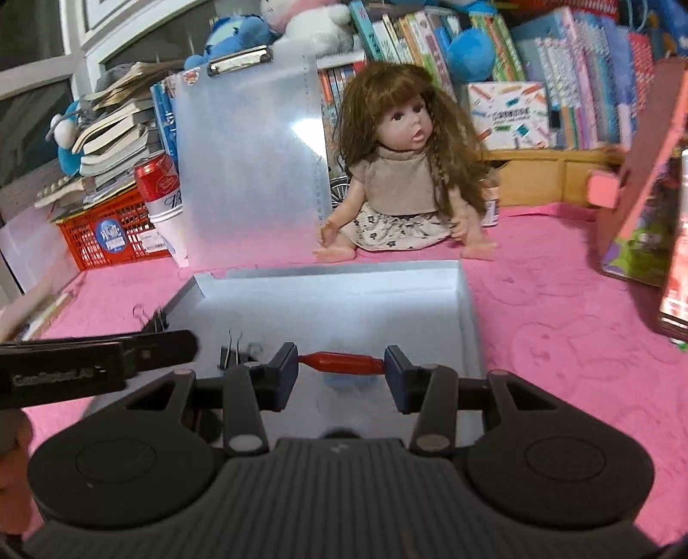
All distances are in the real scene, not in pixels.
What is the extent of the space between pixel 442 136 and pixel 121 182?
49.7 centimetres

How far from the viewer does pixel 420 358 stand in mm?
234

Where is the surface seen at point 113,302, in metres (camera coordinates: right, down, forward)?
(-0.363, 0.046, 0.418)

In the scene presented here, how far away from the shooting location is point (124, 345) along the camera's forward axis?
0.107 metres

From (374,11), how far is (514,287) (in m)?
0.419

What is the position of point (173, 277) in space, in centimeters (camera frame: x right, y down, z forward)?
(-25.5, 0.5, 44.5)

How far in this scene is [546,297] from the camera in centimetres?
26.0

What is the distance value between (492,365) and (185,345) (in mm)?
208

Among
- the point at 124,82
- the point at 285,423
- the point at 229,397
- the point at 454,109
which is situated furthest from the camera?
the point at 124,82

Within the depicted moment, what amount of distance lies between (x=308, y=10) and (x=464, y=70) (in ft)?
0.883

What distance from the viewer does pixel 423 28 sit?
1.169 feet

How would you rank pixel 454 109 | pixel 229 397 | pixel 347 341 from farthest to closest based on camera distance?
pixel 454 109, pixel 347 341, pixel 229 397

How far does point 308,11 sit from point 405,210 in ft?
1.205

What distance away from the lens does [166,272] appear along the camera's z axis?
468 millimetres

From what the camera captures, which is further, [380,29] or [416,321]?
[380,29]

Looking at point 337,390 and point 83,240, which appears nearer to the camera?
point 337,390

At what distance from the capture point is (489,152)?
0.380 m

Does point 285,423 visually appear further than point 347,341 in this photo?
No

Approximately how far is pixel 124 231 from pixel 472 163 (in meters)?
0.606

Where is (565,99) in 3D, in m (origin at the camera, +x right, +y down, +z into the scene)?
(0.322, -0.249, 0.323)

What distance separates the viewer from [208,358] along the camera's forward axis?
0.895 ft

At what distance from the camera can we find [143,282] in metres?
0.452

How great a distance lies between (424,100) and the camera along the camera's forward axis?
0.310 metres
